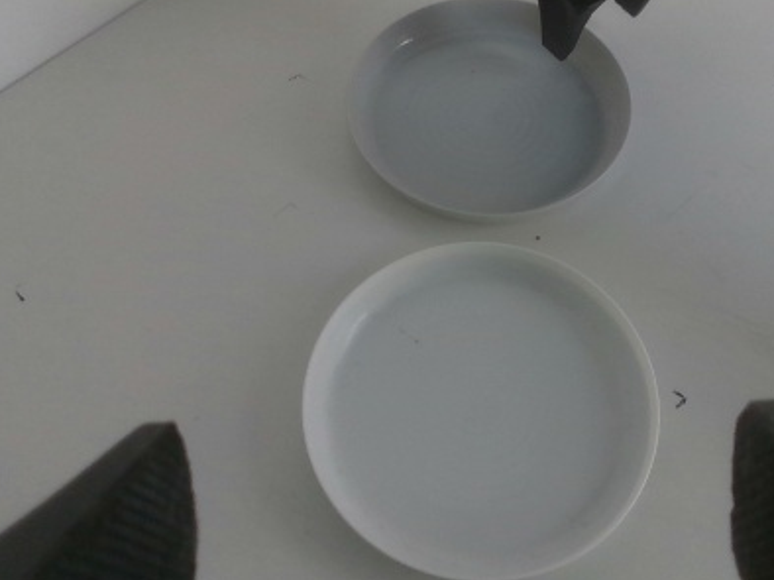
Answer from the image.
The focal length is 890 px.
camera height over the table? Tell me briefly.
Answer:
It's 46.1 centimeters up.
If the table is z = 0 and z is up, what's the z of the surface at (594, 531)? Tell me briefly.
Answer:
It's 2.1 centimeters up.
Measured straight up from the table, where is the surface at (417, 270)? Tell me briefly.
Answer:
Its height is 1.8 centimeters.
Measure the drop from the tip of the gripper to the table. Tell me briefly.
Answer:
The tips are 34.5 centimeters up.
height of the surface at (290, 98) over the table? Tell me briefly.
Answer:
Its height is 0.0 centimeters.
